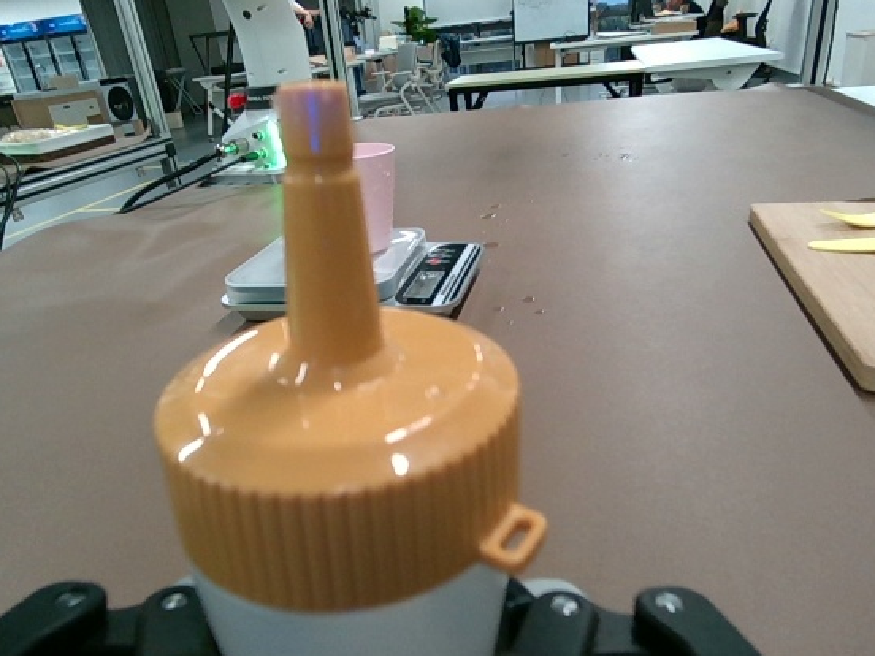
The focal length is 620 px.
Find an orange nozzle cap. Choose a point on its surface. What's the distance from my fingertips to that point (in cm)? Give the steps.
Where the fingertips would meet: pixel (386, 545), depth ≈ 16.4 cm
Orange nozzle cap: pixel (338, 480), depth ≈ 7.1 cm
Forward = object depth - fingertip depth = 7.1 - 16.4 = -9.3 cm
Right of the fingertips ≈ 0.1 cm
Down from the fingertips ≈ -4.1 cm
Distance = sqrt(forward^2 + right^2 + down^2) = sqrt((-9.3)^2 + 0.1^2 + (-4.1)^2) = 10.2 cm
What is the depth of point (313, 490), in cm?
7.1
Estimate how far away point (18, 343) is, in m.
0.519
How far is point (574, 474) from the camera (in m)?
0.305
